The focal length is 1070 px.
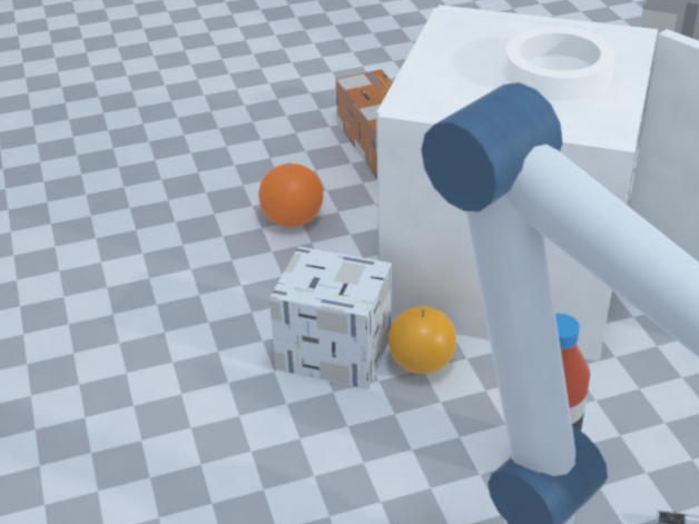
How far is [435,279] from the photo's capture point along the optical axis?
1075mm

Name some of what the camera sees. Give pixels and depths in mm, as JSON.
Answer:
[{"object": "box", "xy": [332, 316], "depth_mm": 1005}, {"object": "bolt", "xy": [692, 521], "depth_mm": 902}]

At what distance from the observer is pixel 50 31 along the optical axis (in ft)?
5.51

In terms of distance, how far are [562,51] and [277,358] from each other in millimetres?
416

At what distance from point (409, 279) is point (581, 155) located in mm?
236

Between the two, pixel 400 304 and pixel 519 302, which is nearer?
pixel 519 302

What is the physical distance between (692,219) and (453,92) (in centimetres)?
34.0

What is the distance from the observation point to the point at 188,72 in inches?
61.54

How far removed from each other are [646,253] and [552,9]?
3.677 feet

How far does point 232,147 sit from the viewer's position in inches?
55.24

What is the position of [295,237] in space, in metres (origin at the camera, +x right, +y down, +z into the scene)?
(-0.063, -0.029, 1.248)

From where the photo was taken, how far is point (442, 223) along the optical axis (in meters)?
1.03

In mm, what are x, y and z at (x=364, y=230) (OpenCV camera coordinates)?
(18, -37, 1255)

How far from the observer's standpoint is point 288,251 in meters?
1.23

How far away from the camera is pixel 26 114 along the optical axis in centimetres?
148.3

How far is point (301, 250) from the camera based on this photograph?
1069mm
